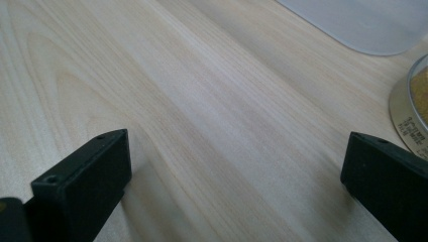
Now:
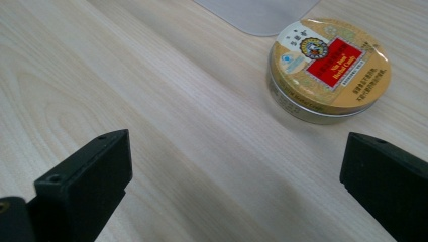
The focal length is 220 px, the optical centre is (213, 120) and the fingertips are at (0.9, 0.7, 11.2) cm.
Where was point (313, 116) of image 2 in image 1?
out of view
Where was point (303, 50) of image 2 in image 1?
out of view
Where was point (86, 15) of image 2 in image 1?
[145, 8]
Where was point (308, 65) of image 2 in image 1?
out of view
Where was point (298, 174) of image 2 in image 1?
out of view
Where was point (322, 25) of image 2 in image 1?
out of view
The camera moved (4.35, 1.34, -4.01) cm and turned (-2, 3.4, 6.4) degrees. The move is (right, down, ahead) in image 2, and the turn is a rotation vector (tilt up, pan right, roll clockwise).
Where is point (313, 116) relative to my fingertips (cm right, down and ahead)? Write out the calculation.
In image 1: out of view, so can't triangulate
Depth ≈ 13.0 cm
Right of the camera = (x - centre x) · depth / focal length = (313 - 213) · 13.0 / 220 = 5.9 cm
Down from the camera = (y - centre y) · depth / focal length = (116 - 120) · 13.0 / 220 = -0.2 cm
Offset = (right, down, depth) - fingertips = (5.9, -0.2, 13.0) - (0.9, 0.7, 11.2) = (5.0, -0.9, 1.8) cm
Between the fingers? no
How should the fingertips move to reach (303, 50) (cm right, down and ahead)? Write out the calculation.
In image 1: out of view, so can't triangulate
Depth ≈ 13.5 cm
Right of the camera = (x - centre x) · depth / focal length = (303 - 213) · 13.5 / 220 = 5.5 cm
Down from the camera = (y - centre y) · depth / focal length = (50 - 120) · 13.5 / 220 = -4.3 cm
Offset = (right, down, depth) - fingertips = (5.5, -4.3, 13.5) - (0.9, 0.7, 11.2) = (4.6, -5.0, 2.3) cm
Between the fingers? no
